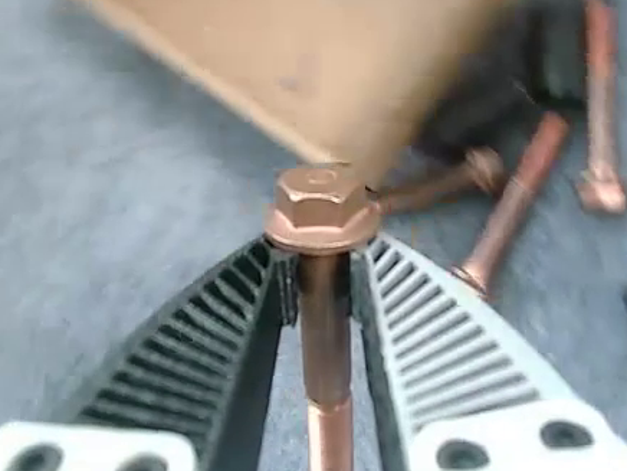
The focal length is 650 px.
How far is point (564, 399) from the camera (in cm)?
8.3
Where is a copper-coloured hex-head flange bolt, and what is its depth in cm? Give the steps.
Pixel: (481, 170)
Endpoints: (378, 194), (502, 167)
Size in the image = √((502 - 378)² + (194 - 167)²) = 127 px
Real size ≈ 4.7 cm
Distance = focal length × real size / size in the image = 650 × 4.7 / 127 = 24.1 cm
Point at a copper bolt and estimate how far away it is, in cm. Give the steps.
Pixel: (603, 195)
Endpoints: (602, 0), (602, 212)
Size in the image = 212 - 0 = 212 px
Real size ≈ 7.7 cm
Distance = focal length × real size / size in the image = 650 × 7.7 / 212 = 23.6 cm
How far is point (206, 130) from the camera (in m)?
0.281
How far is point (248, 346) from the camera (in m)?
0.096
